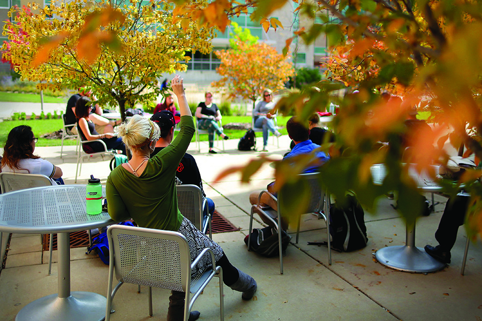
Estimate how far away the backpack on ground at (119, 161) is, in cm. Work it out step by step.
Endpoints: (109, 166), (127, 156)
Physical size ≈ 30.7 cm
Size in pixels = √((127 - 109)² + (166 - 156)²) = 21 px
Focal length ≈ 400 px
Depth = focal length × physical size / size in pixels = 400 × 30.7 / 21 = 584.8 cm
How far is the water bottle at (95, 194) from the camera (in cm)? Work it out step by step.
Endpoints: (93, 175), (92, 215)
Physical size ≈ 28.4 cm
Size in pixels = √((93 - 92)² + (215 - 175)²) = 40 px
Depth = focal length × physical size / size in pixels = 400 × 28.4 / 40 = 284.0 cm
